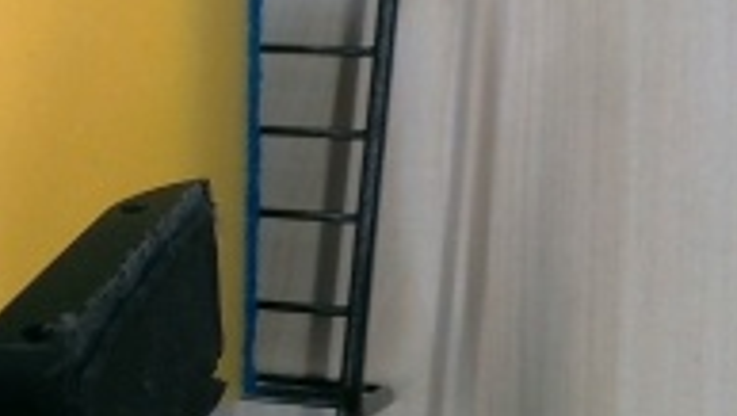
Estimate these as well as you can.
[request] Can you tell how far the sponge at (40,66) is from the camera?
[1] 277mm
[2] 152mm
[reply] [2] 152mm
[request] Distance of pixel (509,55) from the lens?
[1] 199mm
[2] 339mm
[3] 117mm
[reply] [1] 199mm
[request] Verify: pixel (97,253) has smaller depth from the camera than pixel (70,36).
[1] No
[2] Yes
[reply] [2] Yes
